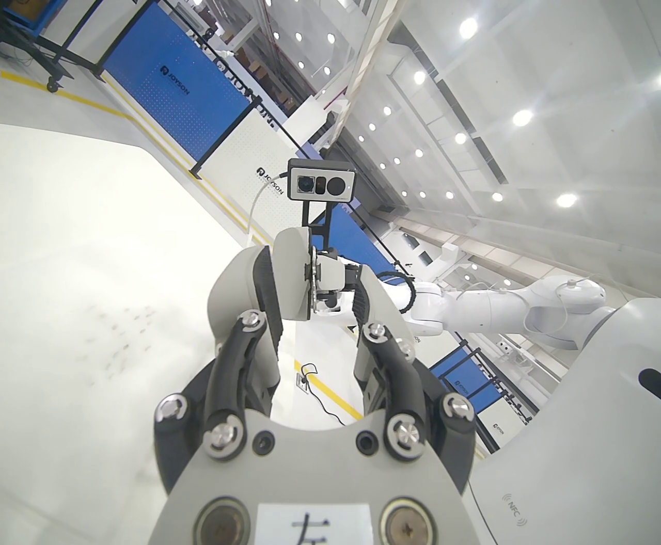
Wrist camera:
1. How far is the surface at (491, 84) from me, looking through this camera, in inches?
264.9
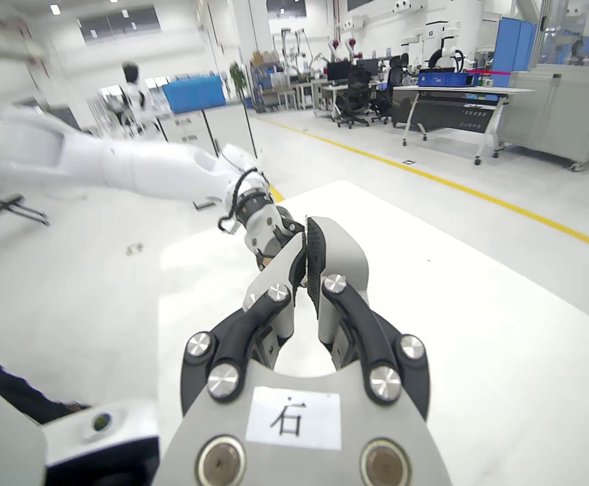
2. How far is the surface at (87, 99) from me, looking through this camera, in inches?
182.8
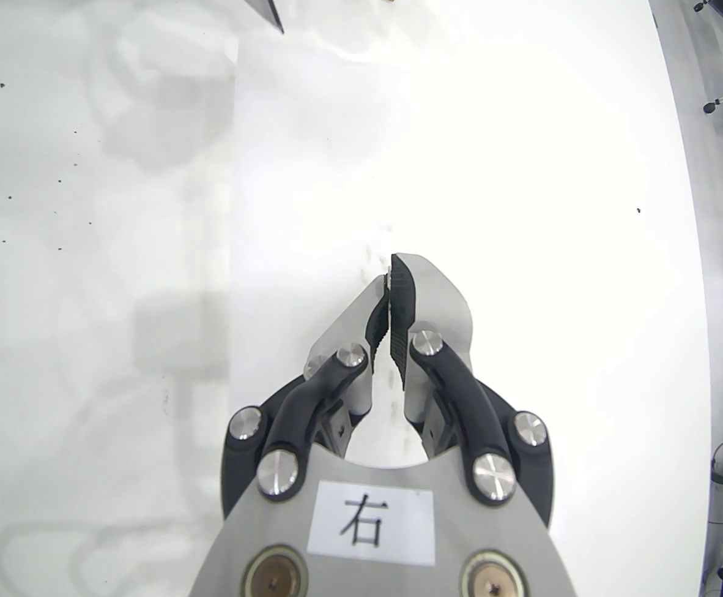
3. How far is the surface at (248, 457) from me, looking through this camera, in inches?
2.7
